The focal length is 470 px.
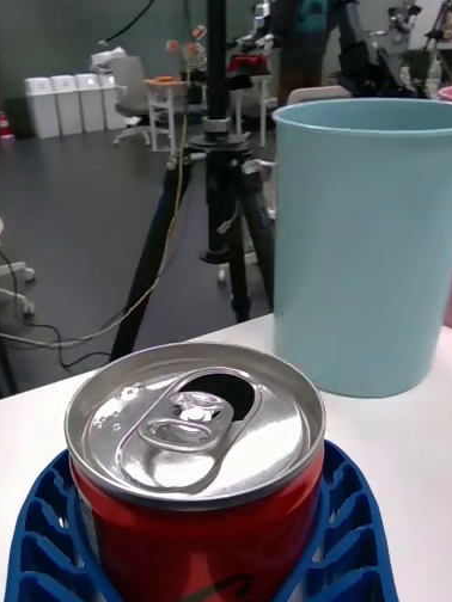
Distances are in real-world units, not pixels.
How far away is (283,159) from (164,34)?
700.3cm

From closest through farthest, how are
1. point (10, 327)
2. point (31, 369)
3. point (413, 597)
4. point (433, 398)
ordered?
point (413, 597) → point (433, 398) → point (31, 369) → point (10, 327)

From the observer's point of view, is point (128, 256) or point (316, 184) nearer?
point (316, 184)

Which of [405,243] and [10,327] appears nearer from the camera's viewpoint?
[405,243]

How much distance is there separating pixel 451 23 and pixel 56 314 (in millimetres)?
6268

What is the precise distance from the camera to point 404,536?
29.3cm

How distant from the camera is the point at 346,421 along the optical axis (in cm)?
38.5

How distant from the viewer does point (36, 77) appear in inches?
225.26

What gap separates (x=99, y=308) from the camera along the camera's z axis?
2.211 m

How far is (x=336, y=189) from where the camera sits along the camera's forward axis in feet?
1.053

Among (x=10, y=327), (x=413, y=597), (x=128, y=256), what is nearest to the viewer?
(x=413, y=597)

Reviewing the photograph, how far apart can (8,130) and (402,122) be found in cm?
634.5

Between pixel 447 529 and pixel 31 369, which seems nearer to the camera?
pixel 447 529

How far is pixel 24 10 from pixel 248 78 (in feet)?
10.678

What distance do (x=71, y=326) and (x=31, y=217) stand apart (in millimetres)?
1625

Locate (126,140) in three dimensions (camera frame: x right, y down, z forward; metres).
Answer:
(-1.239, -1.994, 5.696)

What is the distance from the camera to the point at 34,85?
555.3 cm

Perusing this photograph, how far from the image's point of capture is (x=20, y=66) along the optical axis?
5.608 metres

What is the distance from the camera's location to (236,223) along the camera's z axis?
2.803 ft

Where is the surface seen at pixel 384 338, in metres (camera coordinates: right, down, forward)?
(0.124, 0.029, 0.373)

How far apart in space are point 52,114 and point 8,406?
6205 millimetres

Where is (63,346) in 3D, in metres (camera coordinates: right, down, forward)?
(-0.684, 0.194, 1.949)

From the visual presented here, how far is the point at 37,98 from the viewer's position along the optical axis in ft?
18.465
